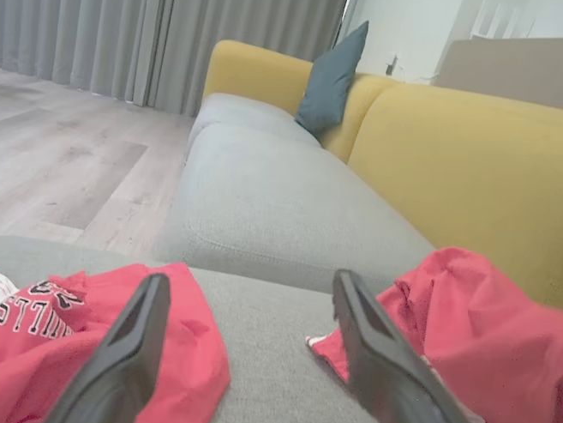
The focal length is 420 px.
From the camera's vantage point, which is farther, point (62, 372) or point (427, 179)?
point (427, 179)

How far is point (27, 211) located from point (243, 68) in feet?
6.20

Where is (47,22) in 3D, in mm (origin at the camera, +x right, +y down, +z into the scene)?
(-1853, -1502, 3282)

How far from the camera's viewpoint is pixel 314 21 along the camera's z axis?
357.8cm

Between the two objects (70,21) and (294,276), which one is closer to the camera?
(294,276)

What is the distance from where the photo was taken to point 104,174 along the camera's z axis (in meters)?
1.74

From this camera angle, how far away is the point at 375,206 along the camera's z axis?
1.03 meters

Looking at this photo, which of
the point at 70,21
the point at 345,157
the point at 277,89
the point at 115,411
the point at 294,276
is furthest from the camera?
the point at 70,21

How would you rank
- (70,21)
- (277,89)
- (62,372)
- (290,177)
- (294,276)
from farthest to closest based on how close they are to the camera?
(70,21) > (277,89) > (290,177) > (294,276) > (62,372)

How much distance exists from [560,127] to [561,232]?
216mm

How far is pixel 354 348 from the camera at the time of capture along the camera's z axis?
84mm

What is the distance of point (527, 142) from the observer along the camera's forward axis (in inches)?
32.65

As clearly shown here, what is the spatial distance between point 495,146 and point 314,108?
1184 mm

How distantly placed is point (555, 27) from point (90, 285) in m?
1.90

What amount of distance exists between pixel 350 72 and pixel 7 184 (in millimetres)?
1437

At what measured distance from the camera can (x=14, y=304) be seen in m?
0.25

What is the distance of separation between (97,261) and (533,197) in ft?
2.37

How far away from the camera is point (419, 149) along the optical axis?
1.20m

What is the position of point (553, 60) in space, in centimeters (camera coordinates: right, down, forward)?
(77.2, -42.8, 126.8)

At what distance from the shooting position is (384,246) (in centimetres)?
77.1

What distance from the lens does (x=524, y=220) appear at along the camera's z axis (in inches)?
30.28

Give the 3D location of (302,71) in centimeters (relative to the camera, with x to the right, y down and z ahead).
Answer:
(12.7, -88.4, 276.3)

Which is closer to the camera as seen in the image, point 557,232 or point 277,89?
point 557,232
